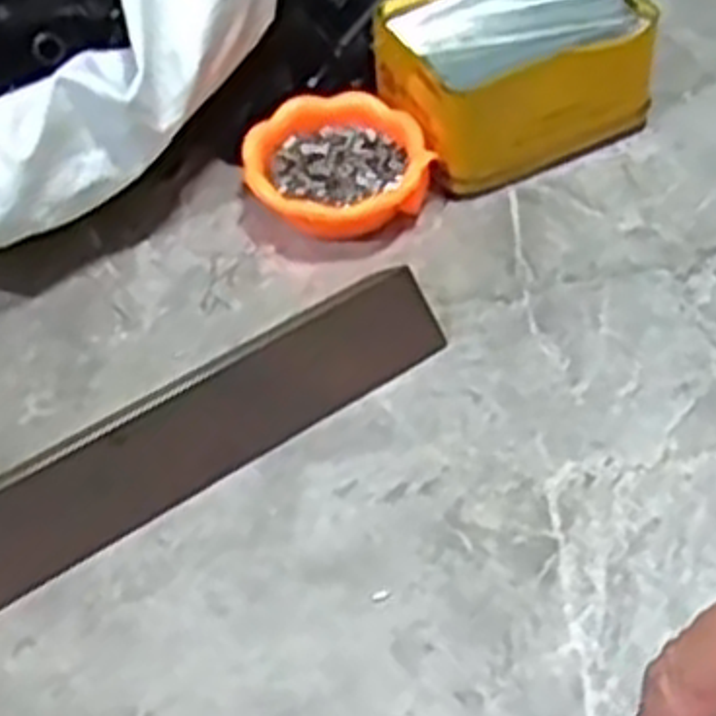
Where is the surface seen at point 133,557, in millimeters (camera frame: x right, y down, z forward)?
(-79, 71, 467)

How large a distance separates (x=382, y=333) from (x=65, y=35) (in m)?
0.18

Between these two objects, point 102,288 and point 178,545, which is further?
point 102,288

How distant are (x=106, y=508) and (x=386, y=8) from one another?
258 millimetres

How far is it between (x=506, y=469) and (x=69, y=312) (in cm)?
19.6

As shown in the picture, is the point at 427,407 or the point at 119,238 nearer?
the point at 427,407

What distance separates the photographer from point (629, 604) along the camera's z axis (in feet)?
1.44

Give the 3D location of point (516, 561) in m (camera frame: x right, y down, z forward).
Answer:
(0.056, 0.072, 0.454)

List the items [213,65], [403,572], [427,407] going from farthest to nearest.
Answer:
[213,65] → [427,407] → [403,572]

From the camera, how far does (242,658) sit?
437 millimetres

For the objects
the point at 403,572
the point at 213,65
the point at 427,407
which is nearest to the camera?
the point at 403,572

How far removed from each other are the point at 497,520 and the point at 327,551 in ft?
0.20

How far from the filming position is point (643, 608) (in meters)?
0.44

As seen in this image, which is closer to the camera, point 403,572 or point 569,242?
point 403,572

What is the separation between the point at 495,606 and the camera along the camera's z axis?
44.3 centimetres

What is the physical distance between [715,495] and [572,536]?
56 mm

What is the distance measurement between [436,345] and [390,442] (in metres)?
0.05

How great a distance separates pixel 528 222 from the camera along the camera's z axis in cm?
57.0

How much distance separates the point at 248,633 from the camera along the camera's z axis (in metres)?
0.44

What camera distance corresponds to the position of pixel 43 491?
46.6 centimetres

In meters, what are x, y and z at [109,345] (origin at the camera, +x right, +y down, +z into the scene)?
(-0.100, -0.005, 0.535)

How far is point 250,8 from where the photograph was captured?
565mm

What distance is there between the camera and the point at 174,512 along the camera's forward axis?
0.48 metres
